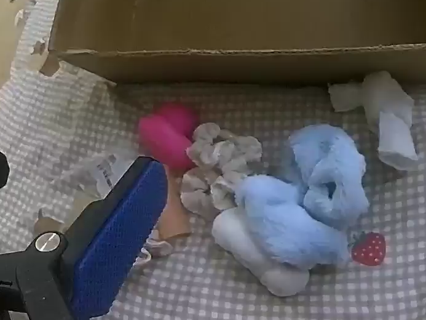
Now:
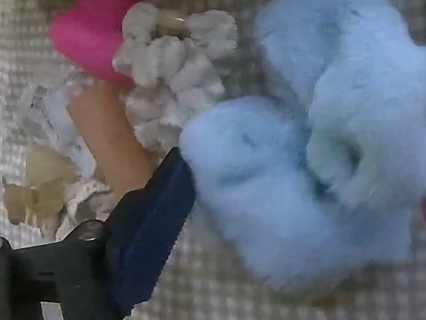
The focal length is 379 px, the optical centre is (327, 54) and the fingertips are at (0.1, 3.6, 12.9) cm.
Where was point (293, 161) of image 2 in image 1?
[296, 202]
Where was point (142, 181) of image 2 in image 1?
[179, 225]
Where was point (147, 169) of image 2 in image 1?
[184, 220]
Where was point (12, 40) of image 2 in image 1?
[81, 121]
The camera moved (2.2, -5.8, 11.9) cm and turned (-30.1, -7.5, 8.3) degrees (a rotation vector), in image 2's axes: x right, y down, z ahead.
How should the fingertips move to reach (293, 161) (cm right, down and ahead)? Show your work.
In image 1: (296, 202)
Lens distortion: large, but it mostly cancels out here
Corrected for the turn = (296, 202) rotated by (30.1, 7.5, -8.3) degrees = (353, -5)
Parallax in y = -5 - 161 = -166 px
Pixels from centre = -5 - 54 = -59 px
Depth = (focal length * move down - pixels from centre * move ahead) / parallax = (379 * (-5.8) - (-59) * 11.9) / (-166) = (-2198.2 - (-702.1)) / (-166) = -1496.1 / (-166) = 9.0 cm
Right of the camera = (x - centre x) * depth / focal length = (293 - 327) * 9.0 / 379 = -0.8 cm
Down from the camera = (y - centre y) * depth / focal length = (161 - 54) * 9.0 / 379 = 2.5 cm
Offset = (right, down, depth) - fingertips = (-0.8, 2.5, 9.0) - (0.1, 3.6, 12.9) = (-0.9, -1.1, -3.9) cm
Between the fingers? no
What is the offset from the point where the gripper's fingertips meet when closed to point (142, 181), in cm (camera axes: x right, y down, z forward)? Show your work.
In image 1: (179, 225)
Lens distortion: too large to triangulate
Depth by eye ~ 14.0 cm
Right of the camera ~ -7.8 cm
Down from the camera ~ 5.3 cm
Offset = (right, down, depth) - fingertips = (-7.8, 5.3, 14.0) - (0.1, 3.6, 12.9) = (-7.9, 1.7, 1.1) cm
Between the fingers? no
